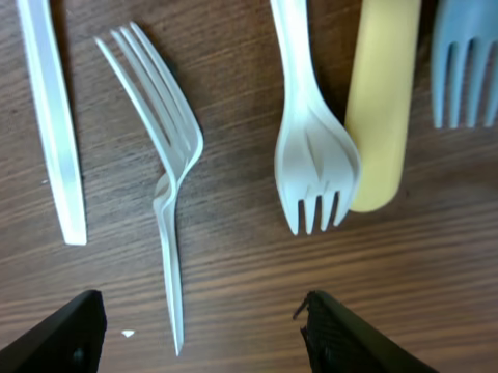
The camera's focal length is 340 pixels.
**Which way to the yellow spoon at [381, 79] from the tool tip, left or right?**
To center on the yellow spoon at [381, 79], the arm must translate right.

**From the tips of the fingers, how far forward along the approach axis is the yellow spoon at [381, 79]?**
Looking down the gripper's axis, the fingertips are behind the yellow spoon at [381, 79] by 3.2 centimeters.

